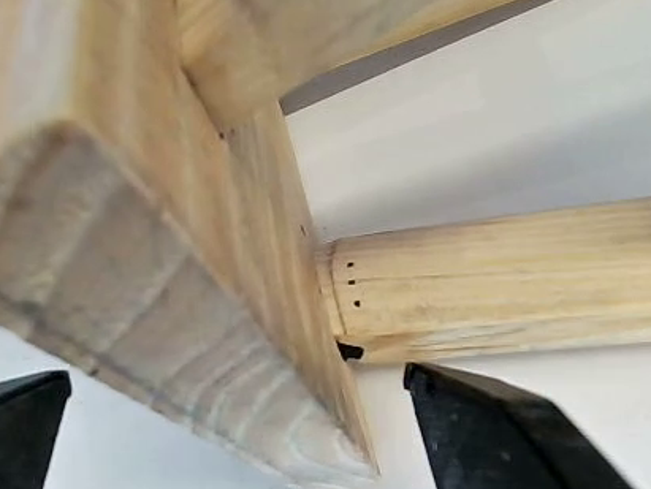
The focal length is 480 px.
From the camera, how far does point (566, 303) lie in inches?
5.34

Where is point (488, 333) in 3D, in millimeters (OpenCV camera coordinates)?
(45, 25, 139)

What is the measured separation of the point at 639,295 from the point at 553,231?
0.026 metres

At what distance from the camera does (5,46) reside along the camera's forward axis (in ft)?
0.158

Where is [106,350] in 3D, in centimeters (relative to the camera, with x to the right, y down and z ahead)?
(-3.0, 1.4, 6.2)

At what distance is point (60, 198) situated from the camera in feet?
0.146

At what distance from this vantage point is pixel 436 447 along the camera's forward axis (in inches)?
3.50

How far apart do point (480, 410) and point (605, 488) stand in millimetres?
20

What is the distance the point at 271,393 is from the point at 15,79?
0.059 m

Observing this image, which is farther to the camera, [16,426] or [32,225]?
[16,426]

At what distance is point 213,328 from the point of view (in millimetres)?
63

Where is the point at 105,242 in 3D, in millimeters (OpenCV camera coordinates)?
(-23, 0, 49)

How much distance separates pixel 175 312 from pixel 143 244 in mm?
12

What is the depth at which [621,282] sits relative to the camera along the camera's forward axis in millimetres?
136

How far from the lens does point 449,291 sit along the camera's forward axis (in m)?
0.142

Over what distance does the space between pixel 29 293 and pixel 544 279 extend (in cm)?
12.8

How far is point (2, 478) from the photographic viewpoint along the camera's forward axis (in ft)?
0.210

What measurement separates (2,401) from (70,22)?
56 millimetres

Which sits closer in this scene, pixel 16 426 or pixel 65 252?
pixel 65 252

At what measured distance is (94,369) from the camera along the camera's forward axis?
0.065m
